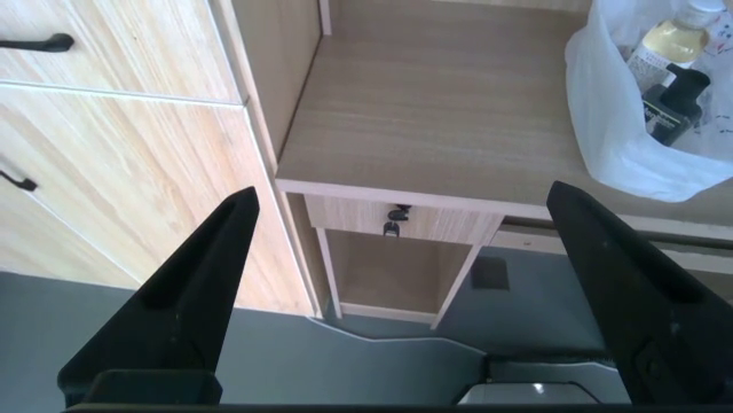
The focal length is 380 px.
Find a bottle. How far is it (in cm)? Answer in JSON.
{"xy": [672, 113], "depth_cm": 42.1}
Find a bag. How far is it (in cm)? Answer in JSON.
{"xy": [660, 172], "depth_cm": 41.0}
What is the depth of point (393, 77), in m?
0.58
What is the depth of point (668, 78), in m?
0.43
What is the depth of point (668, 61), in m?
0.43
